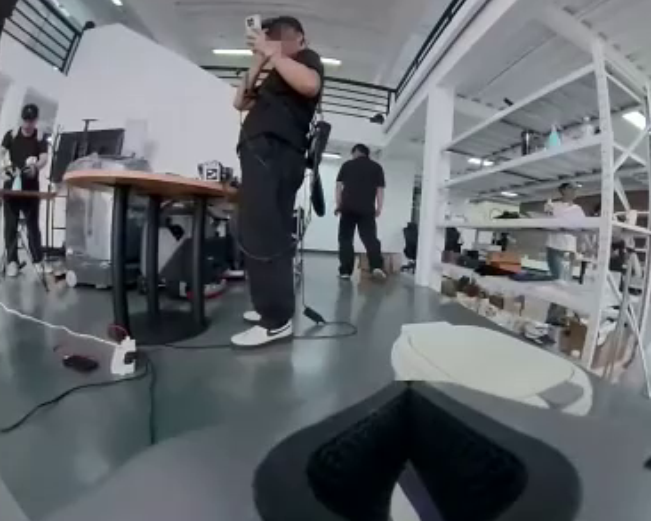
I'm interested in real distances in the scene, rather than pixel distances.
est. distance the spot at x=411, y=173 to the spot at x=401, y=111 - 2.2 metres
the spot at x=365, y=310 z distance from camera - 2.0 metres
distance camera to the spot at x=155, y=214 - 1.6 metres
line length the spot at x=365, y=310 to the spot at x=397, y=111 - 3.6 metres
